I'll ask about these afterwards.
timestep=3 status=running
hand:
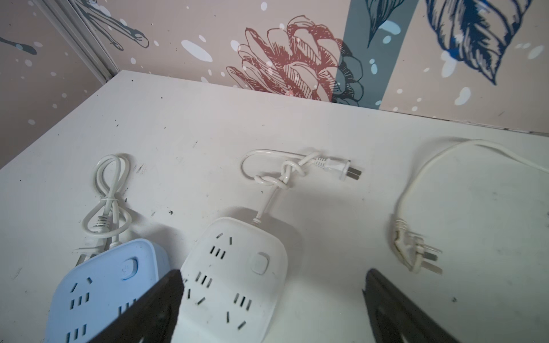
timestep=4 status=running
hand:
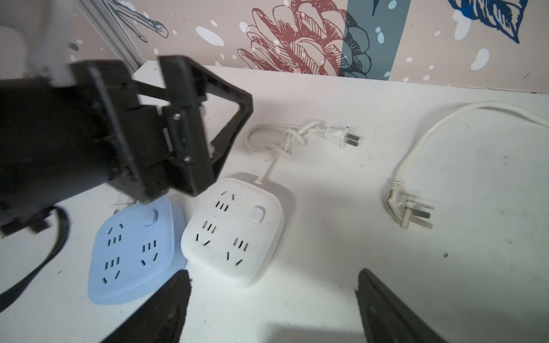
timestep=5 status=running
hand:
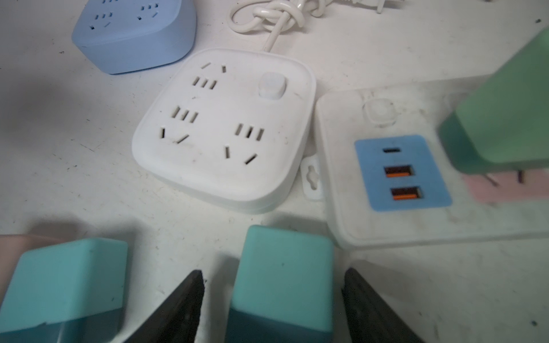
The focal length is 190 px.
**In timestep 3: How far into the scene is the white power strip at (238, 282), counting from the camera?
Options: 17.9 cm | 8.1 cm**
17.9 cm

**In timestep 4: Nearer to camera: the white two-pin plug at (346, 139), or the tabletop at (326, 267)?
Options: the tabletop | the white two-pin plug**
the tabletop

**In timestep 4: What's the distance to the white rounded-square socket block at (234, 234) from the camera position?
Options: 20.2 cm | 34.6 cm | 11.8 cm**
20.2 cm

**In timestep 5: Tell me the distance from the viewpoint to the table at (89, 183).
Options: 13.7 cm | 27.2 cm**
13.7 cm

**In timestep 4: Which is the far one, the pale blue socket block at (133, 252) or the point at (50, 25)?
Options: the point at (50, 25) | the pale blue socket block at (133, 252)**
the pale blue socket block at (133, 252)

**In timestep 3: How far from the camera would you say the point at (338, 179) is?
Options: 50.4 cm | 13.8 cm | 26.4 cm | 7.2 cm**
26.4 cm

